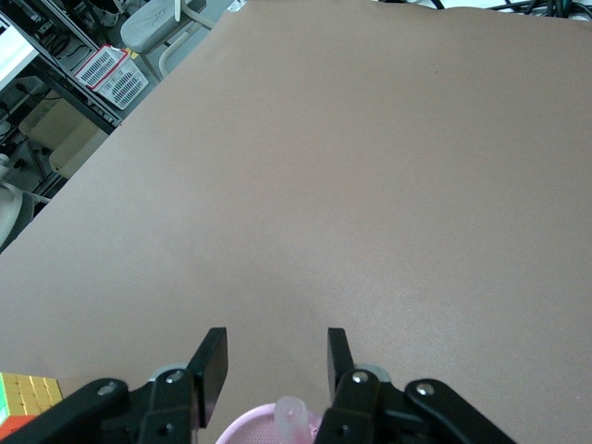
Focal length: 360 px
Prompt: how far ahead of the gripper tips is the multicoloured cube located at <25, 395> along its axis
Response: Roughly 0.176 m.

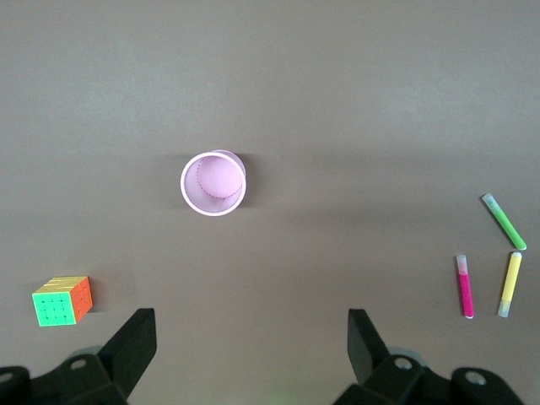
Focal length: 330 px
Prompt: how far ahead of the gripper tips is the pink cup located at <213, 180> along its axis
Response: Roughly 0.387 m.

